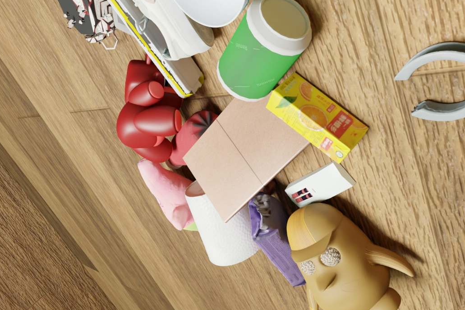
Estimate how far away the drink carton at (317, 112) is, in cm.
58.7
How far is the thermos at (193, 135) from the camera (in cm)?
83.7
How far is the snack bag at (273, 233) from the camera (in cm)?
77.4
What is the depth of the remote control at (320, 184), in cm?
70.6
